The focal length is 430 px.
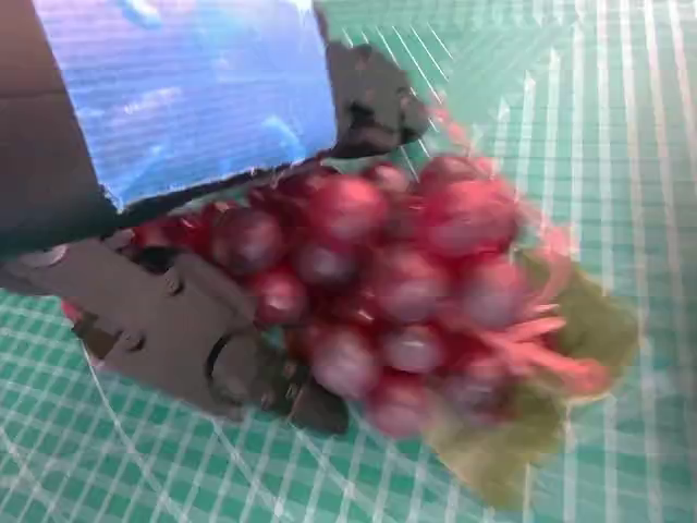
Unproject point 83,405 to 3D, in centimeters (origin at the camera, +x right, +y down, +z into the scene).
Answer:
(-9.1, 4.9, 14.6)

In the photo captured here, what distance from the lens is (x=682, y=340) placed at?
0.382 ft

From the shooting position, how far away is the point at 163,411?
139 mm

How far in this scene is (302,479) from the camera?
11.9 centimetres

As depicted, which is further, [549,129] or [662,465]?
[549,129]

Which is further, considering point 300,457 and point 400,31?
point 400,31

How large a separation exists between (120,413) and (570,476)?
0.136 meters

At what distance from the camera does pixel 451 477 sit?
0.364ft

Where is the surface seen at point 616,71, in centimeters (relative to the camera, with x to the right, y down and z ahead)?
(11.2, -8.0, 17.6)

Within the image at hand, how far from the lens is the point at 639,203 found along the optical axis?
0.141 m

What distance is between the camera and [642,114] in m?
0.160

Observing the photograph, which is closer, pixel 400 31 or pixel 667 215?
pixel 667 215

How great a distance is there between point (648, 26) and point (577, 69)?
4.0 cm

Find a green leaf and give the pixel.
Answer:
[543, 410]

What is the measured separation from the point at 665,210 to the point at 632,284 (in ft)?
0.102

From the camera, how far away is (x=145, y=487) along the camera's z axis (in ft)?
0.417

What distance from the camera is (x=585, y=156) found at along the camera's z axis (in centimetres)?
15.6

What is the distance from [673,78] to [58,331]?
262 millimetres
